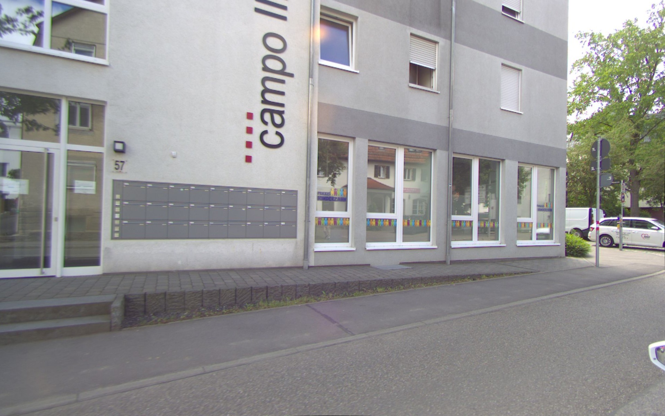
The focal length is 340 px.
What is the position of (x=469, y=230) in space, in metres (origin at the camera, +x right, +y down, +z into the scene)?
(4.12, 0.60, 10.42)

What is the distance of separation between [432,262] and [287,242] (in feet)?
13.4

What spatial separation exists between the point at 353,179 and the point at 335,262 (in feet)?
6.47

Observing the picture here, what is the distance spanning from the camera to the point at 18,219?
7466 mm

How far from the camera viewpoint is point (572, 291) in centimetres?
694

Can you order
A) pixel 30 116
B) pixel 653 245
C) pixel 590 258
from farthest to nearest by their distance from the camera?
pixel 653 245 → pixel 590 258 → pixel 30 116

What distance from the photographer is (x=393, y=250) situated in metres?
8.91

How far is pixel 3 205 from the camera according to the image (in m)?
7.15

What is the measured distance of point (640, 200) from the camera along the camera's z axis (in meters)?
36.9

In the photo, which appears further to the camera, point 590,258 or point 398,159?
point 590,258

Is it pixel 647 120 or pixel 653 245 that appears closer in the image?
pixel 653 245

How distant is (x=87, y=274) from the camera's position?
5.94m

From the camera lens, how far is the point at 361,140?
8.42 m

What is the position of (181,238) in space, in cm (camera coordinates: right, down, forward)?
(-297, 52, 658)

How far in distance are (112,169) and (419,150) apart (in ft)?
25.1

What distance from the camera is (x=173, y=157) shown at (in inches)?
257

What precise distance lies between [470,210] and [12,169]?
11497mm

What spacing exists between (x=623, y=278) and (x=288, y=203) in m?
8.33

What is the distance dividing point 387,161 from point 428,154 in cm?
145

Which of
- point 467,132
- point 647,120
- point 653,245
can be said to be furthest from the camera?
point 647,120

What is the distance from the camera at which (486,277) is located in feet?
25.6

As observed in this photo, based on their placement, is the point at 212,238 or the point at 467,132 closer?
the point at 212,238

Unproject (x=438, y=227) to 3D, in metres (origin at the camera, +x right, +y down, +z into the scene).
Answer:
(2.91, 0.45, 9.60)
